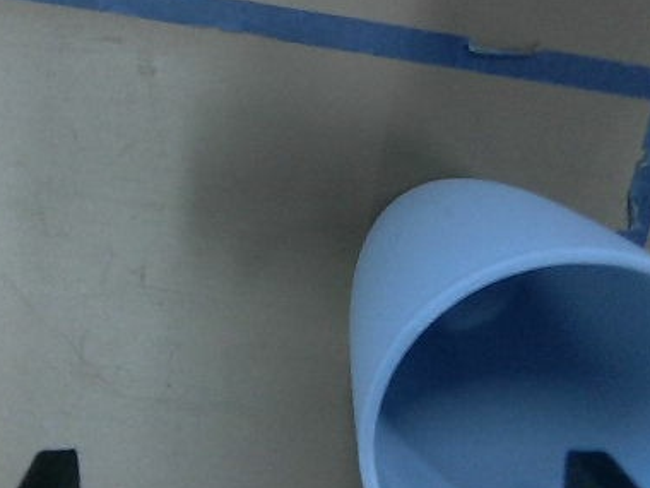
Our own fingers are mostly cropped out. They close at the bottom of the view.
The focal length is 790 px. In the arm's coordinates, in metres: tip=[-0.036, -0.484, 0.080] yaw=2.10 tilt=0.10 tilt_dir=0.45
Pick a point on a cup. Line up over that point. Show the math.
Cup: at (520, 336)
Spot straight below the gripper: (296, 297)
Offset right in the picture ≈ 0.068 m
Offset up in the picture ≈ -0.009 m
Picture right, in the arm's axes = (cos(yaw), sin(yaw)) = (cos(2.10), sin(2.10)) = (-0.505, 0.863)
Picture up, in the arm's axes = (-sin(yaw), cos(yaw)) = (-0.863, -0.505)
Move = offset right × picture right + offset up × picture up = 0.068 × (-0.505, 0.863) + (-0.009) × (-0.863, -0.505) = (-0.027, 0.063) m
New position = tip + move = (-0.036, -0.484) + (-0.027, 0.063) = (-0.063, -0.421) m
Length of the move = √((-0.027)² + 0.063²) = 0.069 m
Lined up before moving (within 0.02 m)? 0.069 ≥ 0.02, so no
